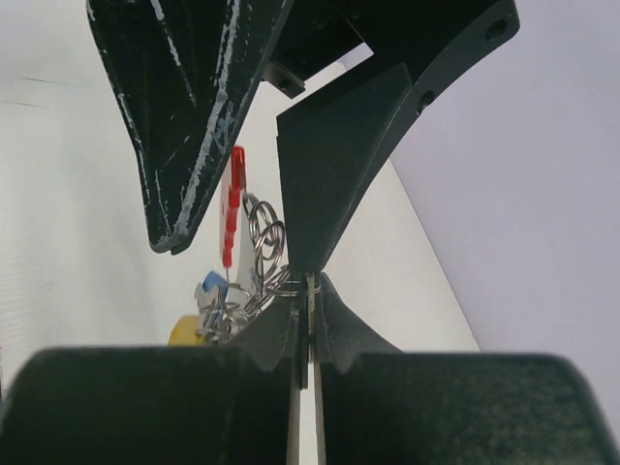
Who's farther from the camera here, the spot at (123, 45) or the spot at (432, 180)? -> the spot at (432, 180)
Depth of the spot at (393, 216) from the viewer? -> approx. 74.4 centimeters
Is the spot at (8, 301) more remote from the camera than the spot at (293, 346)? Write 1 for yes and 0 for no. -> 1
